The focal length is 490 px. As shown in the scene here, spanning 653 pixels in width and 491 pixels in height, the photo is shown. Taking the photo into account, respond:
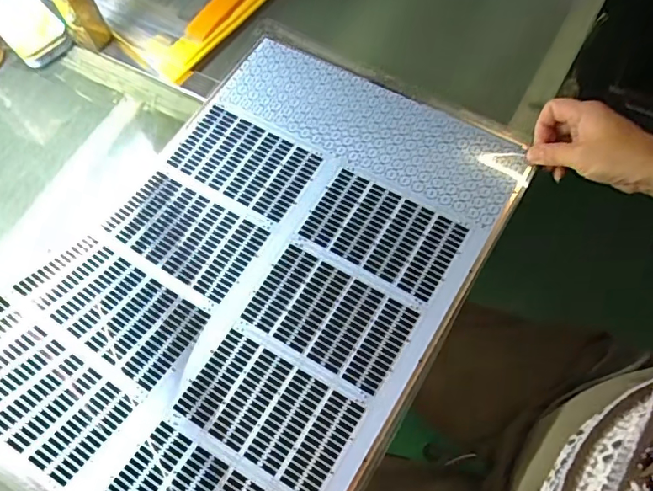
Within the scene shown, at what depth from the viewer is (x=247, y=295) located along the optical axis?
46.2 centimetres

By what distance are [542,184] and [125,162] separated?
1.459 ft

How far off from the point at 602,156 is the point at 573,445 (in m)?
0.264

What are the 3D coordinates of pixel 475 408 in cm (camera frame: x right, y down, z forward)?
(17.0, 18.6, 53.5)

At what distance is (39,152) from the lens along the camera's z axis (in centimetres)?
54.6

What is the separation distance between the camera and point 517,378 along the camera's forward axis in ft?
1.737

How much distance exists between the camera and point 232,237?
492mm

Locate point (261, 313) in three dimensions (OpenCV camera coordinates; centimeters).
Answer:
(-6.2, 6.6, 45.4)

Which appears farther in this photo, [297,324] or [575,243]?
[575,243]

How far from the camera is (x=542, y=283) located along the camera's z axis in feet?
1.714

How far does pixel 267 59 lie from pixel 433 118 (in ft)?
0.657

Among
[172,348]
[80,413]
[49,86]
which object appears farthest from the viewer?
[49,86]

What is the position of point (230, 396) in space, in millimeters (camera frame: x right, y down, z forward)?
(-86, 135, 418)

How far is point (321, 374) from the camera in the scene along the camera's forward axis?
1.392 ft

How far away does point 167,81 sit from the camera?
58.8cm

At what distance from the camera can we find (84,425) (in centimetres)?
36.2

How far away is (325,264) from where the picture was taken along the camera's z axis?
474 mm

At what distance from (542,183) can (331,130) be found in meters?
0.231

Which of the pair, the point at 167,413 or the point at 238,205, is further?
the point at 238,205

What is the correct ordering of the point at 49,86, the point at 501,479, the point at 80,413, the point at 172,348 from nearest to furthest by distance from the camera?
the point at 80,413, the point at 172,348, the point at 501,479, the point at 49,86

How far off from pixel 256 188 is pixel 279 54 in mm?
170

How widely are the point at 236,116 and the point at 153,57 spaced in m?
0.135

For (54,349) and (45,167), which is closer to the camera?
(54,349)
